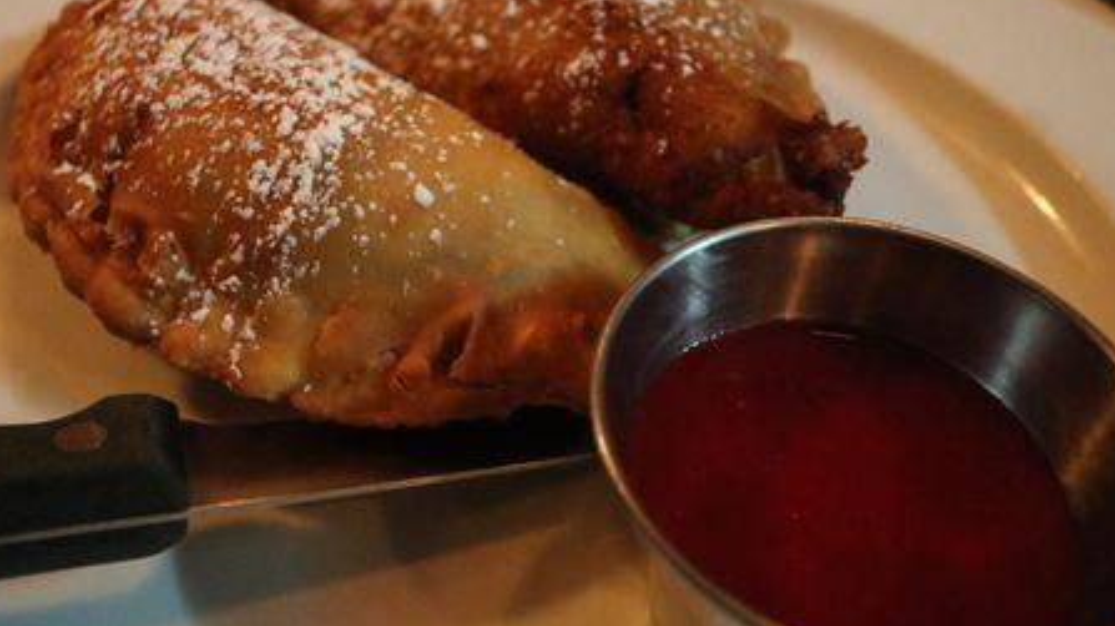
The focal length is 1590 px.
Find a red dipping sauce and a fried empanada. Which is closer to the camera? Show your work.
Red dipping sauce: pixel (859, 497), depth ≈ 19.2 cm
Fried empanada: pixel (564, 33), depth ≈ 24.2 cm
Comparison: 19.2 < 24.2
Answer: red dipping sauce
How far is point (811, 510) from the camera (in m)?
0.190
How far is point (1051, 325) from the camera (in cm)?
20.2
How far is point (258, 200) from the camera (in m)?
0.217
